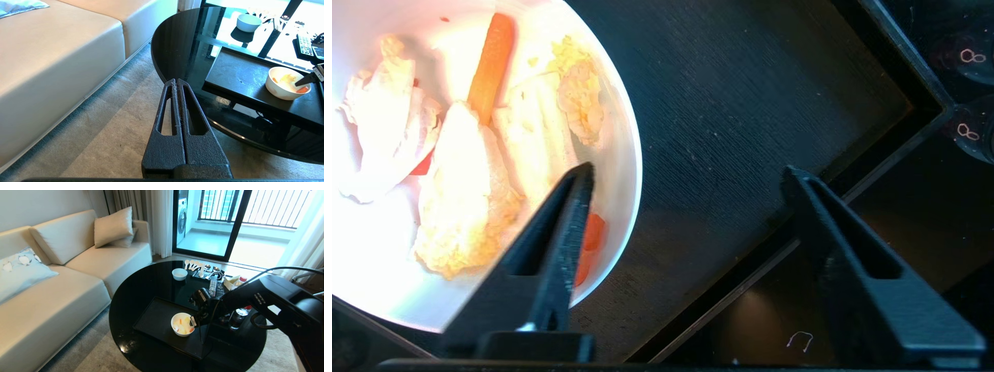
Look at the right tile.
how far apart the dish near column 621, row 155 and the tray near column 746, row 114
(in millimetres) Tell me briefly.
Around 60mm, point to point.
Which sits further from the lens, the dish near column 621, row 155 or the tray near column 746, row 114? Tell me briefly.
The tray.
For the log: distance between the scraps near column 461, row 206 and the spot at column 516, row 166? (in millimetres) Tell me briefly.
approx 26mm
